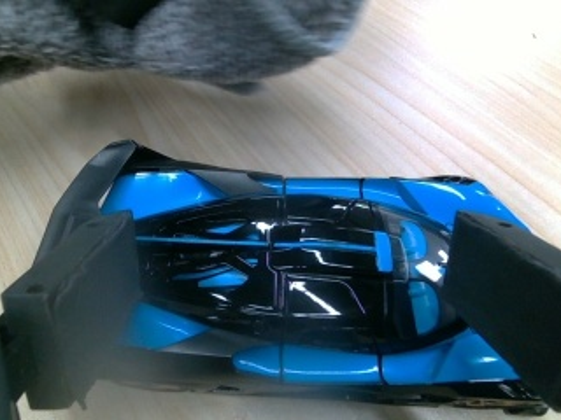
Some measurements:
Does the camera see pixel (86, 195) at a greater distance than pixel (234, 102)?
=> Nope.
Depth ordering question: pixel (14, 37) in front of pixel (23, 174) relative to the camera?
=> Yep.
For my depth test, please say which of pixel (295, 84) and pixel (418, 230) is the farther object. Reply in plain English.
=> pixel (295, 84)
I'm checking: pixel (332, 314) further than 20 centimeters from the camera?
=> Nope.
